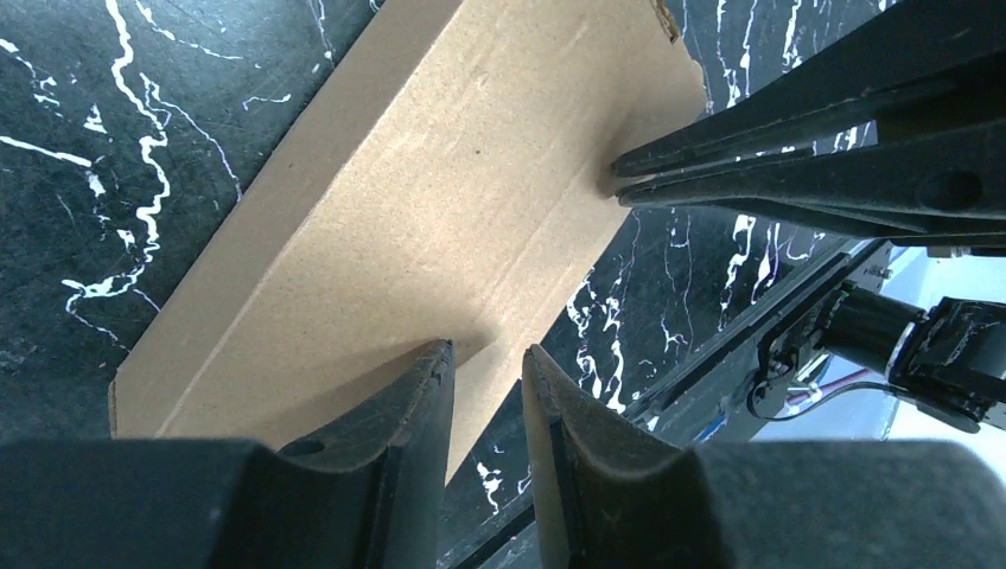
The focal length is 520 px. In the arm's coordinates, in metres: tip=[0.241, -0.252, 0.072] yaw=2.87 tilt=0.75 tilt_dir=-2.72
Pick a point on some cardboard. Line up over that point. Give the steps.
Cardboard: at (424, 222)
Where the gripper would land: (474, 342)
Offset right in the image ≈ -0.018 m
Offset up in the image ≈ 0.041 m
Image right, in the arm's axes = (cos(yaw), sin(yaw)) = (cos(2.87), sin(2.87)) = (-0.963, 0.268)
Image up, in the arm's axes = (-sin(yaw), cos(yaw)) = (-0.268, -0.963)
Move = offset right * image right + offset up * image up = -0.018 * (-0.963, 0.268) + 0.041 * (-0.268, -0.963) = (0.006, -0.044) m
New position = tip + move = (0.241, -0.252) + (0.006, -0.044) = (0.247, -0.296) m
Distance to move = sqrt(0.006^2 + (-0.044)^2) = 0.044 m
Lined up to begin with (within 0.02 m)? 0.044 >= 0.02, so no
